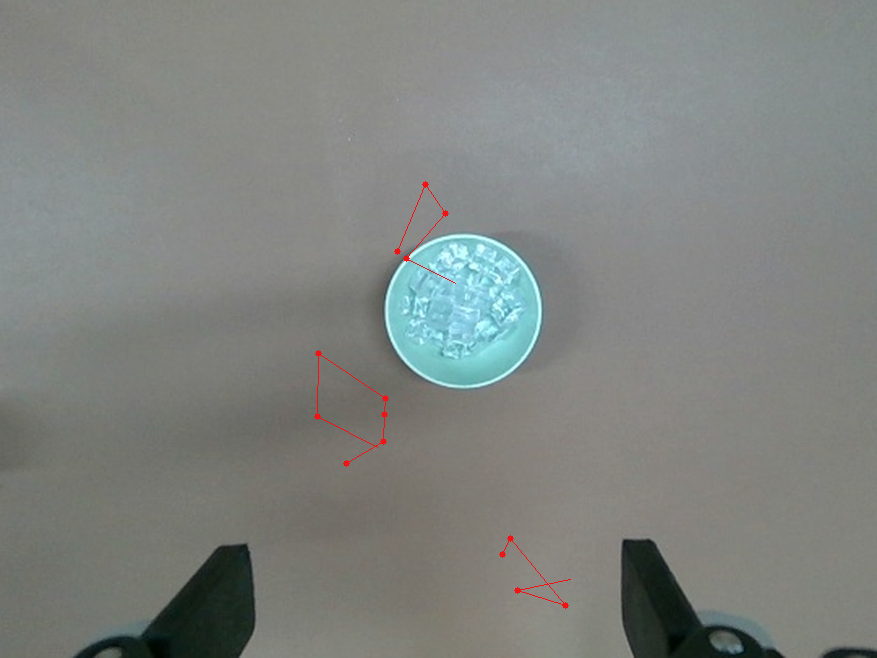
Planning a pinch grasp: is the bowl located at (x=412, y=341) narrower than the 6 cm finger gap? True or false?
False
